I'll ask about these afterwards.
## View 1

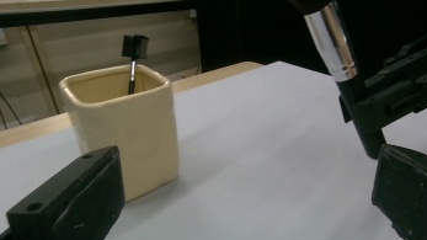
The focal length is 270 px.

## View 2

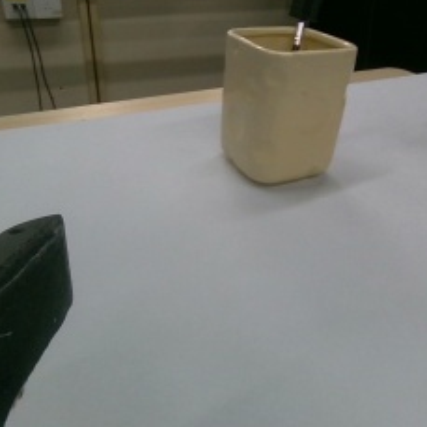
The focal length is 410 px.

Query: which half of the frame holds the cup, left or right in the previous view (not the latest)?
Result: Left
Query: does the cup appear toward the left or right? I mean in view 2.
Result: Right
